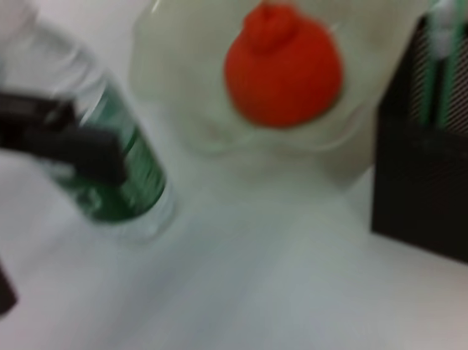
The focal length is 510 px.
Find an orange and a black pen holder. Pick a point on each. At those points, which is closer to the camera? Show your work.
Orange: pixel (280, 68), depth ≈ 33.5 cm
Black pen holder: pixel (458, 193), depth ≈ 24.4 cm
Comparison: 24.4 < 33.5
Closer: black pen holder
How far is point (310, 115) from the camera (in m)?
0.356
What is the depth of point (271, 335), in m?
0.284
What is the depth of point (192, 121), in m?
0.351
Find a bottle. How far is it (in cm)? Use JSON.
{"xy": [142, 179], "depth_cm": 29.6}
